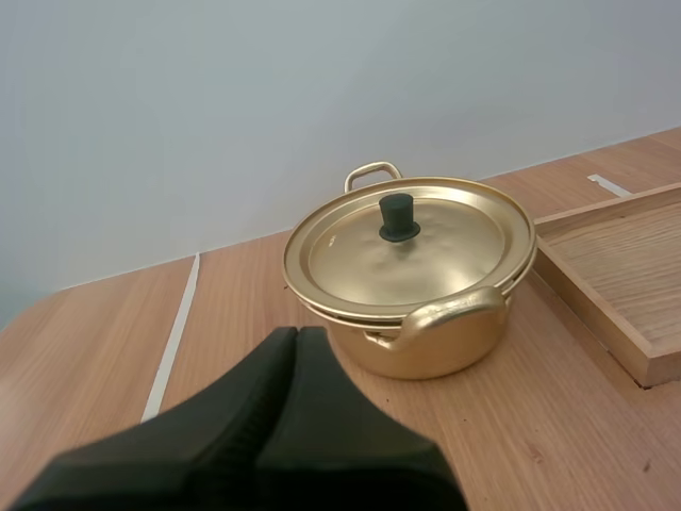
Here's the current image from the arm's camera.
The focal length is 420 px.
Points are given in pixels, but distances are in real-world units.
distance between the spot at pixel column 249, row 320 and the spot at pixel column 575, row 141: 429 mm
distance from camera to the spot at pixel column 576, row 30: 426 mm
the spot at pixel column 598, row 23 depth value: 426 mm
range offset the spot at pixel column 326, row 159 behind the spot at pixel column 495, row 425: 228 mm
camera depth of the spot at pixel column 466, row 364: 268 mm
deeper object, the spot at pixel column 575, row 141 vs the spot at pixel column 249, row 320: the spot at pixel column 575, row 141
